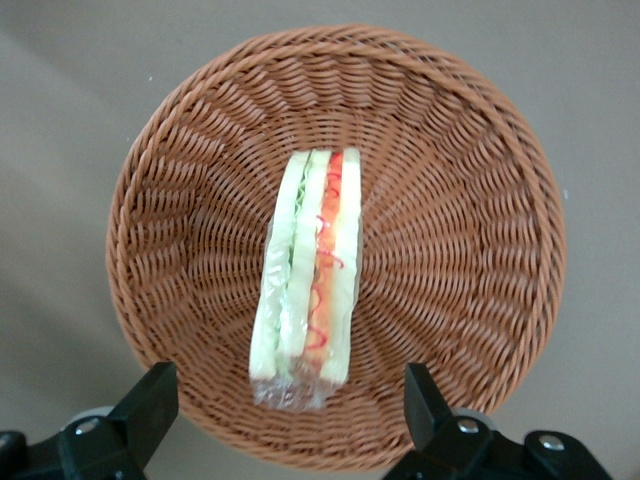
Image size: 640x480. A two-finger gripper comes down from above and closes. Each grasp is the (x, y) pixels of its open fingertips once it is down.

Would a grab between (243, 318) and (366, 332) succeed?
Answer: Yes

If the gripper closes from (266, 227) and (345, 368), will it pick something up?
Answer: No

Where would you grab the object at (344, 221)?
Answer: [[225, 293], [389, 307]]

